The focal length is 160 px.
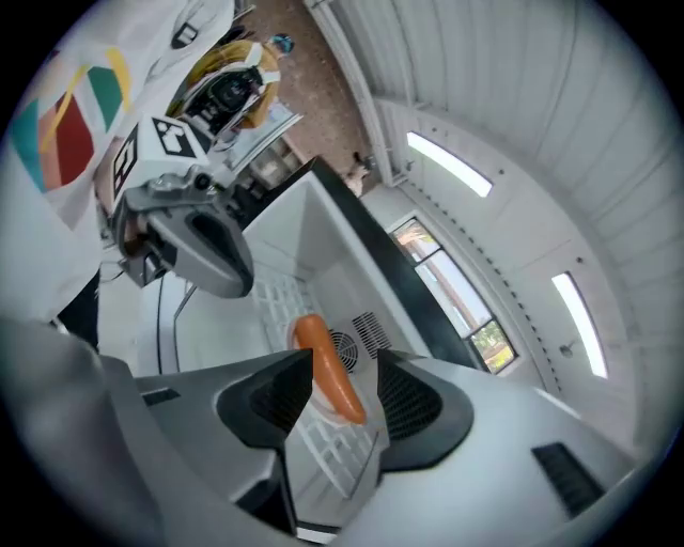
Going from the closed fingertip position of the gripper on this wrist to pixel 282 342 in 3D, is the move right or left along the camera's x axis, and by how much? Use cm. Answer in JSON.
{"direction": "left", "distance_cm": 8.0}

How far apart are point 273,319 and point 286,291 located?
84 mm

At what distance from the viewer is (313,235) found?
273mm

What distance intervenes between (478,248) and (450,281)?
31.81 inches

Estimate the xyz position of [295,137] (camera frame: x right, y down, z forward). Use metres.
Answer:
(-0.752, -2.129, 2.058)

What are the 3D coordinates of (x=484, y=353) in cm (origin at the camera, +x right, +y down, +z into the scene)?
(259.6, 149.1, 221.2)

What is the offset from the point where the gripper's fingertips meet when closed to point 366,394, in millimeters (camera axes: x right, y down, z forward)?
(51, 186, 162)

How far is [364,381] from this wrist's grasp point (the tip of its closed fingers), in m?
0.240

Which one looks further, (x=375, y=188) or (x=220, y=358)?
(x=375, y=188)

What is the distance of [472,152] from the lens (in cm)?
124.7

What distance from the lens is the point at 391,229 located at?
129.93 inches

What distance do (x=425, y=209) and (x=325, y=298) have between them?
3.371 metres

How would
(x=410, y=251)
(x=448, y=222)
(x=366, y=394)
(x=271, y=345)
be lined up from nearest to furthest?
(x=271, y=345) < (x=366, y=394) < (x=448, y=222) < (x=410, y=251)

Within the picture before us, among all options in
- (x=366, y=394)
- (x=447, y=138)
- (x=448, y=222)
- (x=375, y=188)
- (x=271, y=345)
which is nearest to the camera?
(x=271, y=345)

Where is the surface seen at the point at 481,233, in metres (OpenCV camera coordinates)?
(2.156, -0.603, 2.032)

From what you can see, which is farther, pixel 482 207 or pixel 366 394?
pixel 482 207

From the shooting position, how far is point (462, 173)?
1253 millimetres

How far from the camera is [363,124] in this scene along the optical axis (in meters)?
2.264

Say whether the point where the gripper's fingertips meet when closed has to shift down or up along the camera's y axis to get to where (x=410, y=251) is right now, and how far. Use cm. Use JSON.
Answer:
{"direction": "up", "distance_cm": 47.4}

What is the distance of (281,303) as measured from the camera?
267 millimetres

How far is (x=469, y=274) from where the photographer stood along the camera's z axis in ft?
8.289

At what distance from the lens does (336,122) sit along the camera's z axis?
2082 mm

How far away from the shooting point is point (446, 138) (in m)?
1.441

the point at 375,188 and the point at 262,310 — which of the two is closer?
the point at 262,310

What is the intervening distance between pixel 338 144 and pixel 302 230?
310.7 cm

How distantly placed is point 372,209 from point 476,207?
2.200 metres

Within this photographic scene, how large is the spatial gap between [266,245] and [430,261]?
3.337 m
